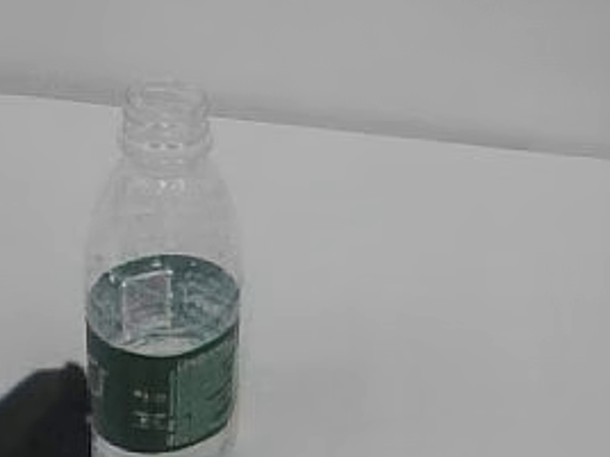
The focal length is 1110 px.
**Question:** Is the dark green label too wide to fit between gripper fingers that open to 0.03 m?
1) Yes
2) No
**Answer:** 1

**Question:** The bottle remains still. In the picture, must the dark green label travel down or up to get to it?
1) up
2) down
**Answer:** 1

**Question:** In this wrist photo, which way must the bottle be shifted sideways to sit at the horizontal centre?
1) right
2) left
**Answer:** 1

